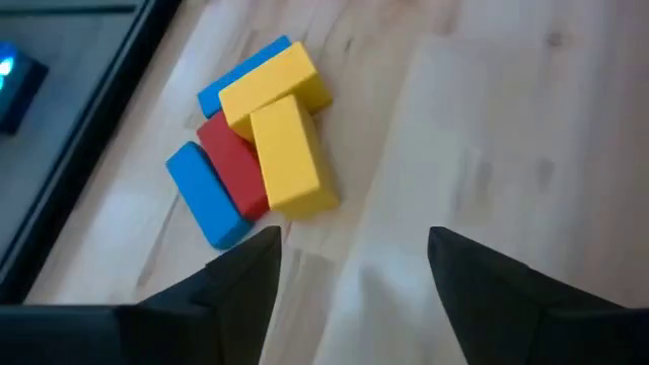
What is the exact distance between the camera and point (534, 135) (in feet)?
0.54

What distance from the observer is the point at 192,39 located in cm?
28.2

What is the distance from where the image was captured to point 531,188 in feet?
0.51

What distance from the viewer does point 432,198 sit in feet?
0.56

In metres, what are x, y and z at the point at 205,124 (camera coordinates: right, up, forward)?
(-0.083, 0.042, 0.224)

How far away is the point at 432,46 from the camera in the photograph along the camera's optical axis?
20.0 centimetres

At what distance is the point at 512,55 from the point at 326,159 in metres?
0.12

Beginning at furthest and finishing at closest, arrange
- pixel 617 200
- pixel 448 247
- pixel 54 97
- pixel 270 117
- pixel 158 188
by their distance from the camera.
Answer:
pixel 54 97 > pixel 158 188 > pixel 270 117 > pixel 617 200 > pixel 448 247

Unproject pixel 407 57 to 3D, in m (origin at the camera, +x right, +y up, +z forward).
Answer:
(0.050, 0.080, 0.204)

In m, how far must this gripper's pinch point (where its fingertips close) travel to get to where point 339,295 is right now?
0.07

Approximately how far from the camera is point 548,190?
0.505 feet

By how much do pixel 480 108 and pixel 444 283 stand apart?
11.9cm

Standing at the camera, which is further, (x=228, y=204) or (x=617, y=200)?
(x=228, y=204)

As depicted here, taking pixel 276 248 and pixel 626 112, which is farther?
pixel 626 112

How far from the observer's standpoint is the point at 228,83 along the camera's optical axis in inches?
8.91

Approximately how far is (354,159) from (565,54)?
0.12 meters

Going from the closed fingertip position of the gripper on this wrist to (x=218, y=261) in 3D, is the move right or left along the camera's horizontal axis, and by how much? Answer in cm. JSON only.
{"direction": "left", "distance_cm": 3.6}

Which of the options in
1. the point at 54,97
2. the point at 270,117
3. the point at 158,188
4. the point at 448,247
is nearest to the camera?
the point at 448,247

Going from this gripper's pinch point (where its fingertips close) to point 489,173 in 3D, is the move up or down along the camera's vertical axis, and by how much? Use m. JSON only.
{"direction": "up", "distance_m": 0.025}

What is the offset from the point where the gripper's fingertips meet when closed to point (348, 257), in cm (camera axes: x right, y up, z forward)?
(0.1, -1.9, 6.6)

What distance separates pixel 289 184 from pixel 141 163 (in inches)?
5.93

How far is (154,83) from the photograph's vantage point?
27.8 centimetres

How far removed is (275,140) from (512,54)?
0.14 m

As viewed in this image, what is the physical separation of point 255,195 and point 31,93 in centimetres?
32.0

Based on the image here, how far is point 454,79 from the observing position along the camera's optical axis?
188 millimetres

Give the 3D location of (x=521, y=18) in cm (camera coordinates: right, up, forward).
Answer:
(11.1, 9.6, 18.6)

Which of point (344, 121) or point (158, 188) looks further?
point (158, 188)
